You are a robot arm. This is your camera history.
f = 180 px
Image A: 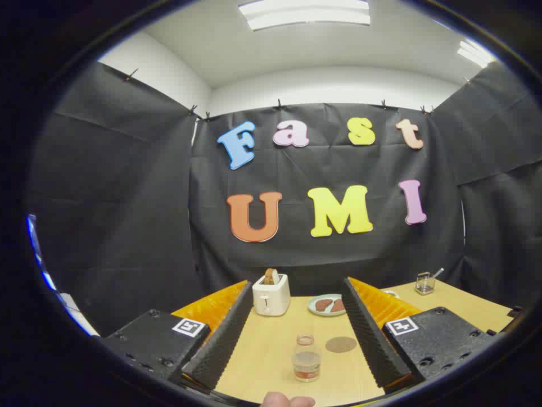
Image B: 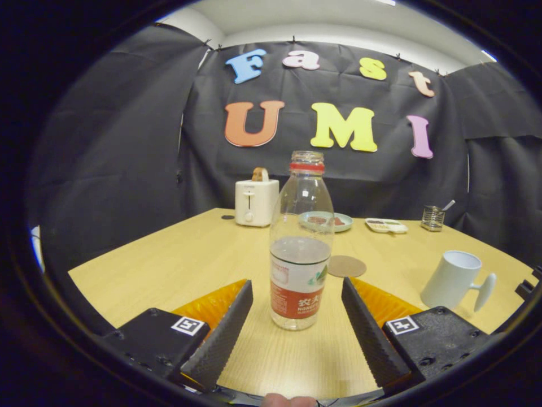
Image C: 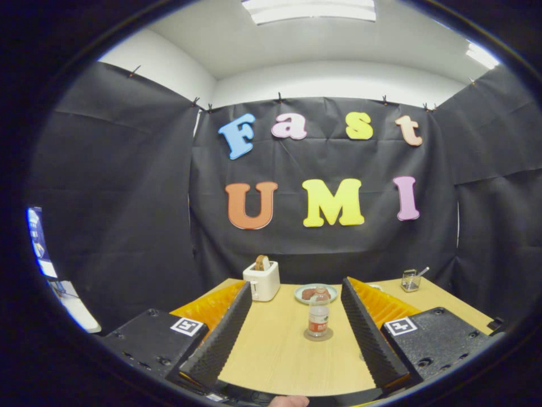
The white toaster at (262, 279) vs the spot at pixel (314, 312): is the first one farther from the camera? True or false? true
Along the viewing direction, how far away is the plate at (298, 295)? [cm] 73.2 centimeters
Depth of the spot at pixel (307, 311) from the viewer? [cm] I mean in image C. 60.3 centimeters
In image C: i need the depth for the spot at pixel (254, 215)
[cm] 107.8 centimeters
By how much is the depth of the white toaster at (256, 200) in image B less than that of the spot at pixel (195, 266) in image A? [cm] 42.7 centimeters
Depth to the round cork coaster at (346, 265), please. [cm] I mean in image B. 34.6 centimeters
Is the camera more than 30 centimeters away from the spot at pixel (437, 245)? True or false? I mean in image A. true
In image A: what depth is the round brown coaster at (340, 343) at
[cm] 38.2 centimeters
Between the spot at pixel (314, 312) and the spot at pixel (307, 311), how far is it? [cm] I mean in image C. 21.4 centimeters
